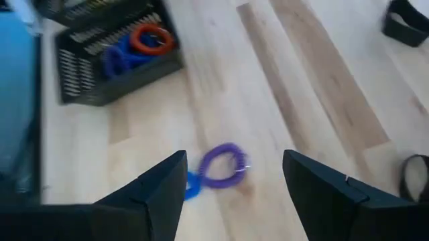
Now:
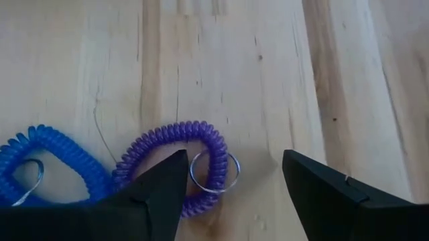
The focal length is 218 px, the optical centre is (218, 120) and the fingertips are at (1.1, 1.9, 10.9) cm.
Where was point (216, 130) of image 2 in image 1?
[236, 144]
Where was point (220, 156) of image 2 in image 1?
[241, 155]
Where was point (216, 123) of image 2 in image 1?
[236, 141]
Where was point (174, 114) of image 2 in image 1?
[215, 141]
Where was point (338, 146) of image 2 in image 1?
[298, 136]
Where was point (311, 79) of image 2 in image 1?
[276, 106]
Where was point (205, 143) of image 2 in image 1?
[232, 151]
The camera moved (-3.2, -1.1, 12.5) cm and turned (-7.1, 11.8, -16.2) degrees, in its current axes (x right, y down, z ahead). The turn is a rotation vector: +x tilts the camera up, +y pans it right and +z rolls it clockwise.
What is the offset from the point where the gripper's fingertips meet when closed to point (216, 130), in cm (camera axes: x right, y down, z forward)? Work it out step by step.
Same point in image 1: (236, 144)
Lens distortion: small
With the camera's turn undone = (236, 144) rotated by (7.1, -11.8, 16.2) degrees = (188, 115)
Parallax in x = 188 - 216 = -28 px
Pixels from centre = 188 - 218 = -30 px
Depth = (focal length * move right - pixels from centre * move ahead) / parallax = (218 * (-3.2) - (-30) * 12.5) / (-28) = (-697.6 - (-375)) / (-28) = -322.6 / (-28) = 11.5 cm
Right of the camera = (x - centre x) * depth / focal length = (216 - 218) * 11.5 / 218 = -0.1 cm
Down from the camera = (y - centre y) * depth / focal length = (130 - 120) * 11.5 / 218 = 0.5 cm
From the fingertips = (right, down, depth) - fingertips = (-0.1, 0.5, 11.5) - (1.1, 1.9, 10.9) = (-1.2, -1.4, 0.6) cm
Between the fingers? maybe
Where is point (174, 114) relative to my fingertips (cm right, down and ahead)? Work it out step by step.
Same point in image 1: (215, 141)
Lens distortion: small
With the camera's turn undone = (215, 141) rotated by (7.1, -11.8, 16.2) degrees = (168, 106)
Parallax in y = 106 - 114 = -8 px, too small to triangulate
Estimated depth: about 11.3 cm
Right of the camera = (x - centre x) * depth / focal length = (174 - 218) * 11.3 / 218 = -2.3 cm
Down from the camera = (y - centre y) * depth / focal length = (114 - 120) * 11.3 / 218 = -0.3 cm
From the fingertips = (right, down, depth) - fingertips = (-2.3, -0.3, 11.3) - (1.1, 1.9, 10.9) = (-3.4, -2.2, 0.4) cm
Between the fingers? no
